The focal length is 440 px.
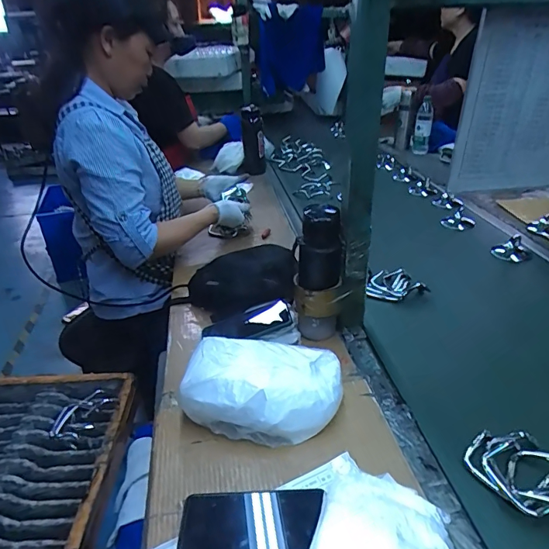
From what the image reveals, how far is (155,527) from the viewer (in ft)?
1.607

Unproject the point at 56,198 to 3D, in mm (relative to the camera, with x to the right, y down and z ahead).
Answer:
(-1212, -425, 2454)

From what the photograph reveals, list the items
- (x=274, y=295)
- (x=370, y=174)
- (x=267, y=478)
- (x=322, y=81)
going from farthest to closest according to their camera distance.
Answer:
(x=322, y=81) → (x=274, y=295) → (x=370, y=174) → (x=267, y=478)

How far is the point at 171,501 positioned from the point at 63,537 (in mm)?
315

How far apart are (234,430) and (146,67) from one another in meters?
0.800

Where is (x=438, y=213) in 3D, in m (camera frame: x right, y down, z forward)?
(0.501, -0.186, 1.334)

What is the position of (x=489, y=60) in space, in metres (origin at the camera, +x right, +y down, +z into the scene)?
(0.308, -0.306, 0.627)

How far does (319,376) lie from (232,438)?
14.5 centimetres

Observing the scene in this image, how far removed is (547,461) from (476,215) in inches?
32.57

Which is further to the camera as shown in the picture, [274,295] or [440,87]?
[440,87]

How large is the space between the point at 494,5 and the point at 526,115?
0.182 meters

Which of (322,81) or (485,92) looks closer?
(485,92)

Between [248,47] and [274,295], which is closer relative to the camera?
[274,295]

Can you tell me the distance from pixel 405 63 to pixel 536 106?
1.680 metres

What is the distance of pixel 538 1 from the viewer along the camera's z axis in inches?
23.11

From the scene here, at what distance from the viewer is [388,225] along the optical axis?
145.9cm

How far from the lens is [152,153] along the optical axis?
104.5cm

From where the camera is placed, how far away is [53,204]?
2.490m

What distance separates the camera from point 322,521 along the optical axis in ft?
1.488

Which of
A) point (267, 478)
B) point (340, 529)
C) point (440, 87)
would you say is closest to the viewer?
point (340, 529)

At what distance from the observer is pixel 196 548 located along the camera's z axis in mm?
462

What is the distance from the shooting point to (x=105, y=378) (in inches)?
38.92

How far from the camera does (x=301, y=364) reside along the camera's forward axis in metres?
0.615
